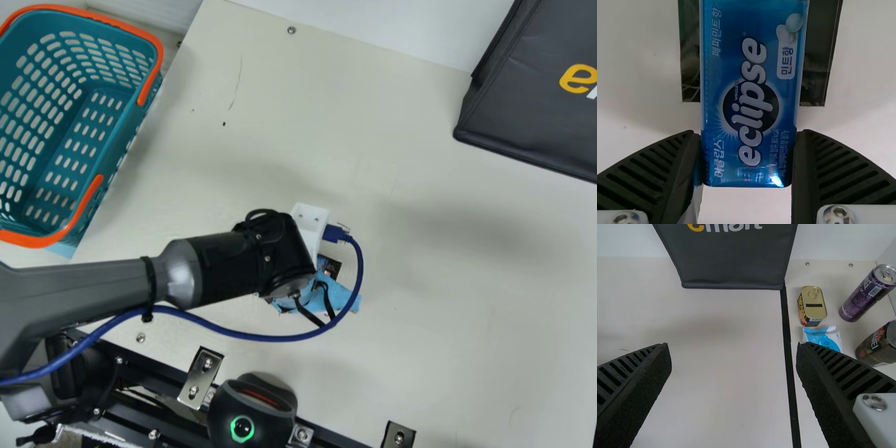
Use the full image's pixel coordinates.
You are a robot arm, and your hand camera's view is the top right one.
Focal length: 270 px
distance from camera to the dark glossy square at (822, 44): 12.4 cm
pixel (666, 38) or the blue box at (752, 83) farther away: pixel (666, 38)
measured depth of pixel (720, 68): 10.0 cm
